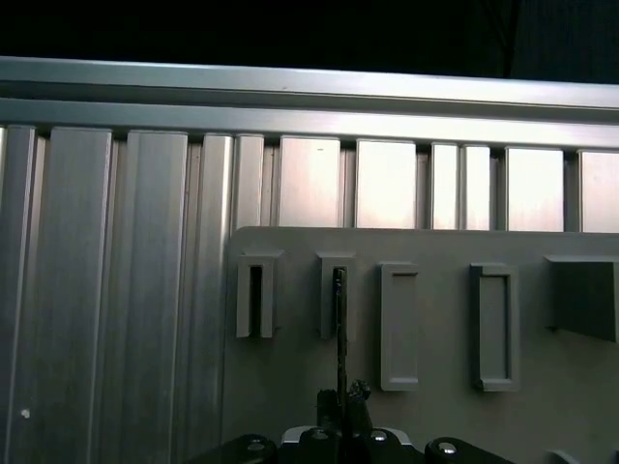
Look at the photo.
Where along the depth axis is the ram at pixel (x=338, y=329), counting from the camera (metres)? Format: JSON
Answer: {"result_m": 0.170}
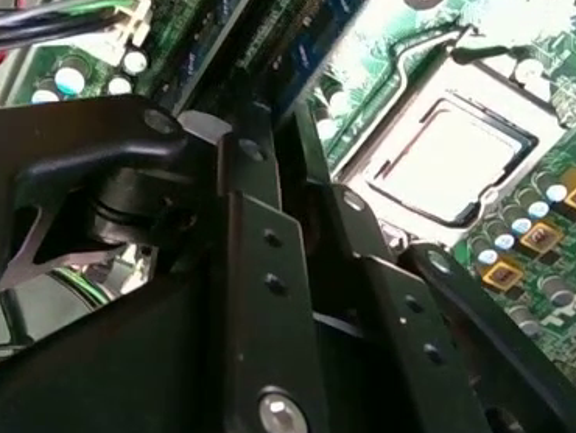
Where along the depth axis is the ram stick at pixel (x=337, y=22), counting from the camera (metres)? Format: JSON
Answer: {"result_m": 0.140}
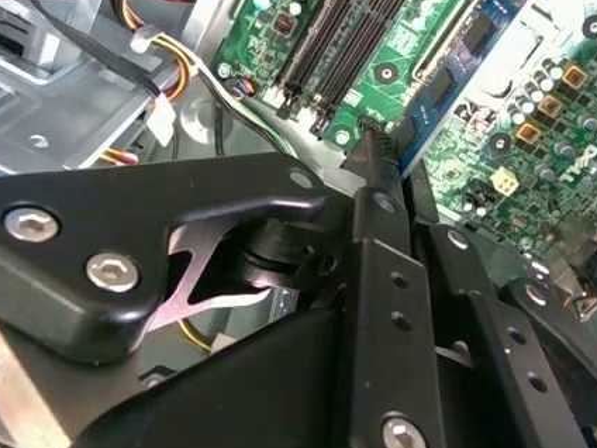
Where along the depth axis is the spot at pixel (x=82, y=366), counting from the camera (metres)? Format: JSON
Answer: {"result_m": 0.075}
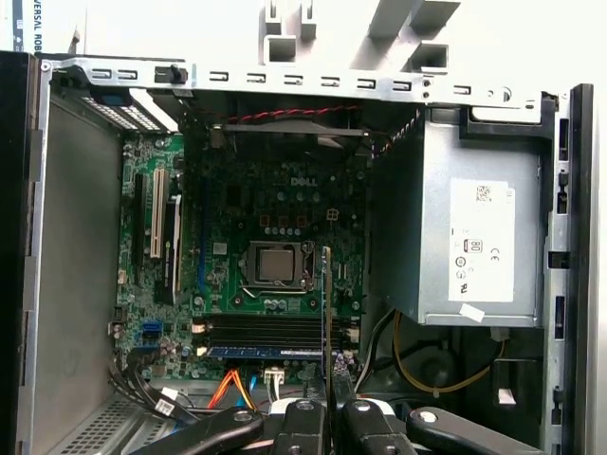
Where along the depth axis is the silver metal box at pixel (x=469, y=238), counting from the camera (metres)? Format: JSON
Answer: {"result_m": 0.240}
